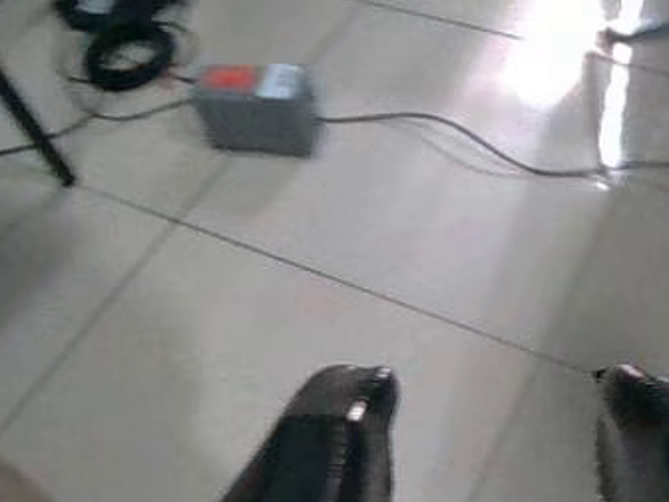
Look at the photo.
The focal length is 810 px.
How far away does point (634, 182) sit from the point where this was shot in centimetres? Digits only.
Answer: 103.1
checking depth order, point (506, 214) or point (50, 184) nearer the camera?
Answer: point (506, 214)
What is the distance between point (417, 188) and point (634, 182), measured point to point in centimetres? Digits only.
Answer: 28.4
